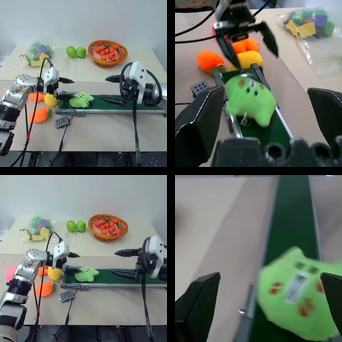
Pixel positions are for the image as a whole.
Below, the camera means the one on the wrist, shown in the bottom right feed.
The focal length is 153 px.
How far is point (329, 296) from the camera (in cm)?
9.5
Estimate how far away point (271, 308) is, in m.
0.153
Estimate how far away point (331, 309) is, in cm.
9.1
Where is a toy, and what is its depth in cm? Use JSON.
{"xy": [301, 302], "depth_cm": 13.6}
